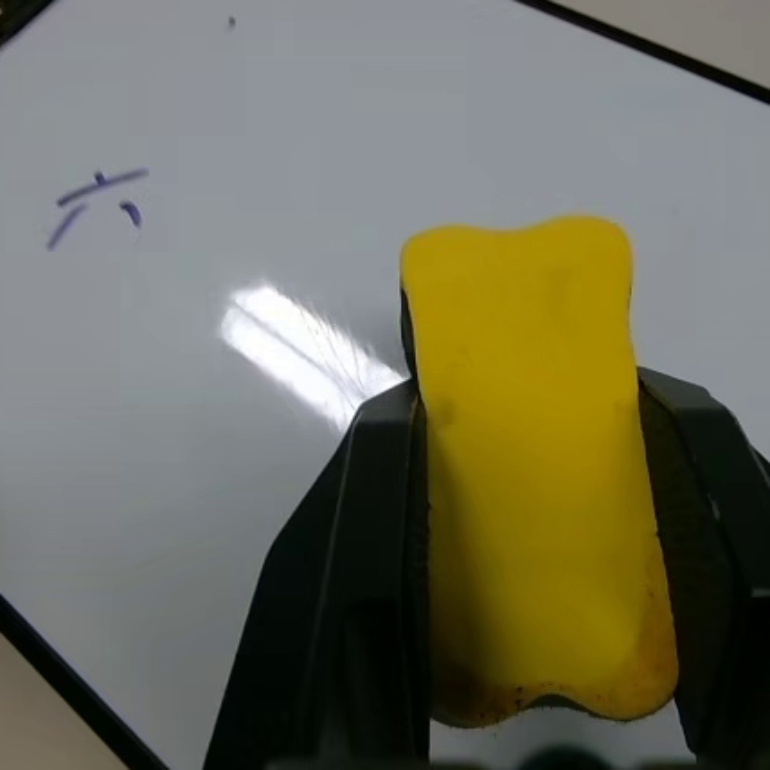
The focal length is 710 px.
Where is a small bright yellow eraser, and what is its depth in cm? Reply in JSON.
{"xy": [547, 576], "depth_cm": 8.3}
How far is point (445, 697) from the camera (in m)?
0.08
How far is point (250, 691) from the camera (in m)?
0.06
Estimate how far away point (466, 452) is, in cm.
9.0
